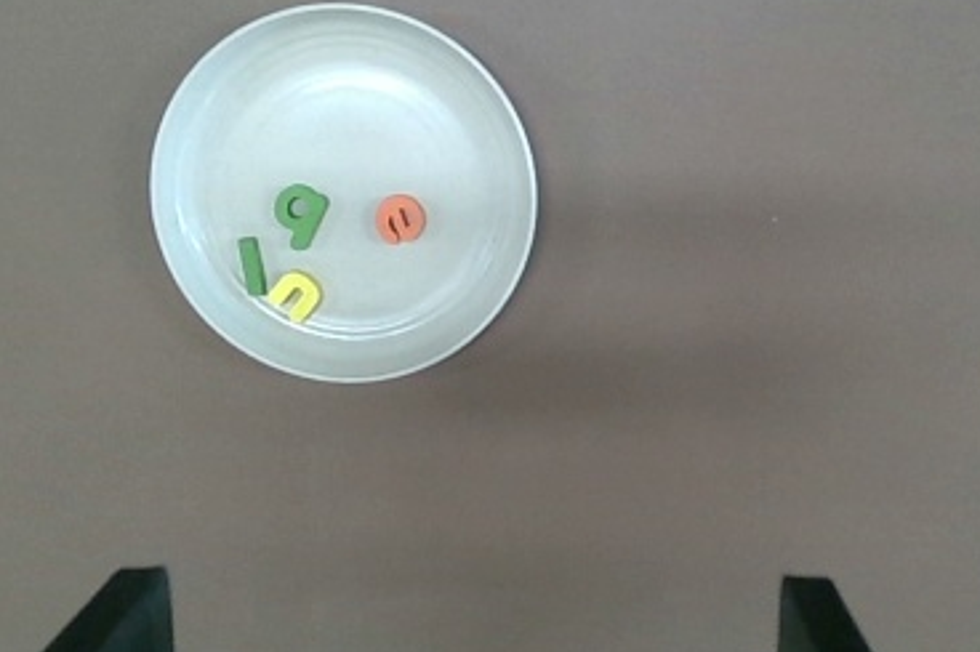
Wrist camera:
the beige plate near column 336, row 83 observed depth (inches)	21.2
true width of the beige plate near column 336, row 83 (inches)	7.8
